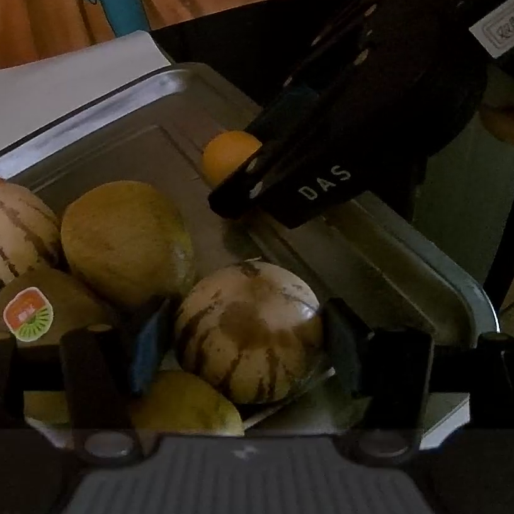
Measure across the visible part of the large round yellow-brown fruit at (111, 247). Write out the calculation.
True size ~ 5.0 cm
Edges: (67, 259), (186, 229)
Apparent size = sqrt((186 - 67)**2 + (259 - 229)**2) = 123 px
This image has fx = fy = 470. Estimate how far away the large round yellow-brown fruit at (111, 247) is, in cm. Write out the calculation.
Distance from the camera = focal length * true size / apparent size = 470 * 5.0 / 123 = 19.1 cm
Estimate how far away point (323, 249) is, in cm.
21.5
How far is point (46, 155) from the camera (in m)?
0.32
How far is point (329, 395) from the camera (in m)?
0.16
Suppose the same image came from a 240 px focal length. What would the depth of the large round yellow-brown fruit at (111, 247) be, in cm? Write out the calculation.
Distance from the camera = focal length * true size / apparent size = 240 * 5.0 / 123 = 9.8 cm
